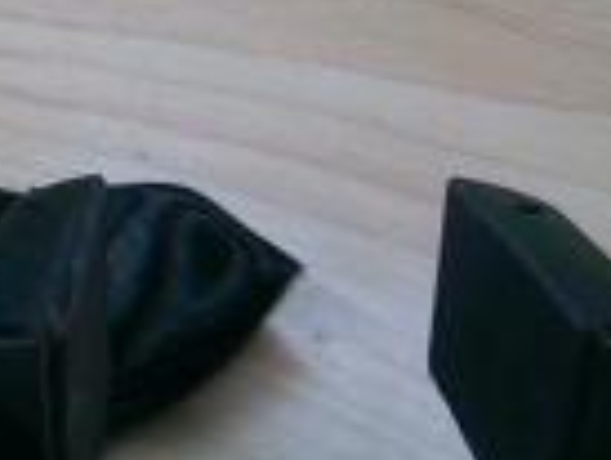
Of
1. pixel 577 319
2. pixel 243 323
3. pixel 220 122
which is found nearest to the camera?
pixel 577 319

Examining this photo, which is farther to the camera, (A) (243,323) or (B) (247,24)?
(B) (247,24)

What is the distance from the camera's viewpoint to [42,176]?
165mm

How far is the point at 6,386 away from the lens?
0.234 feet

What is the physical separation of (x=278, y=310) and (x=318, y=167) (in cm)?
2.8

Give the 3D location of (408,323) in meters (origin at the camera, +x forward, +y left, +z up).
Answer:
(0.151, -0.015, -0.014)

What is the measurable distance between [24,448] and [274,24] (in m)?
0.126

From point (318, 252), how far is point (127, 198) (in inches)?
1.32

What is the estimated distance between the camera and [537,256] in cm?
8.6

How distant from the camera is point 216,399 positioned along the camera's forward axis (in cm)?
14.4

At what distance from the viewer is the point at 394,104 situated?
17.4 centimetres

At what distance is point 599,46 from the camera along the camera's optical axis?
0.180m

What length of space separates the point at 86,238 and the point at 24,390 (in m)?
0.022

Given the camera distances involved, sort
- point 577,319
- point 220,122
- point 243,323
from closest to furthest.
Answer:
point 577,319 < point 243,323 < point 220,122

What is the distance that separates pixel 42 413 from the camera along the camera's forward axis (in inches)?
2.83

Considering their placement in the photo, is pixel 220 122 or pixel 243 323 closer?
pixel 243 323

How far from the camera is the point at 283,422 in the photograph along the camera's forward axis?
0.142 meters

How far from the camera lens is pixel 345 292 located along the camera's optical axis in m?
0.154

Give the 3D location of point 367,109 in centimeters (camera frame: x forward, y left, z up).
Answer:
(17.3, -1.0, 2.1)

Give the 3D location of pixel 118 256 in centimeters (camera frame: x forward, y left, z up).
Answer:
(13.8, 2.7, -0.4)

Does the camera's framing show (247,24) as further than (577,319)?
Yes

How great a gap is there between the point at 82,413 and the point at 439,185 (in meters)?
0.094

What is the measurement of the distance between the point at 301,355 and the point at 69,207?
62 mm
